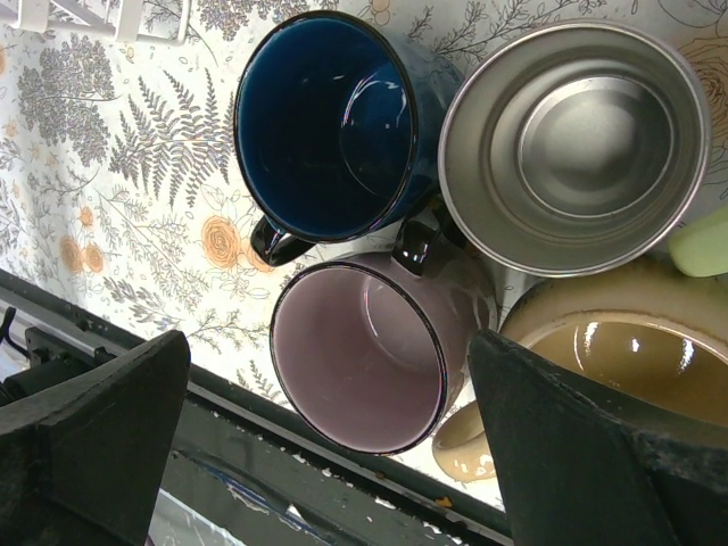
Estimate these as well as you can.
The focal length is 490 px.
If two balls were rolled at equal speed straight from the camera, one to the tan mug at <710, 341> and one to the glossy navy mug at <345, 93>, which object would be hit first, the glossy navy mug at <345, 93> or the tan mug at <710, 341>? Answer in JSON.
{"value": "the tan mug"}
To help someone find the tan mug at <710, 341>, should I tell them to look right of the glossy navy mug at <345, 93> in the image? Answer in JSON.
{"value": "yes"}
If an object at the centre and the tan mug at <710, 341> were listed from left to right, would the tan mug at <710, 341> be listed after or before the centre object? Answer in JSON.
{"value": "after"}
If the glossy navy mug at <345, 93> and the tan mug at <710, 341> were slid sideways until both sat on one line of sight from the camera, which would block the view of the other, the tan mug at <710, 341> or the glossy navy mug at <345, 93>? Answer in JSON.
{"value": "the tan mug"}
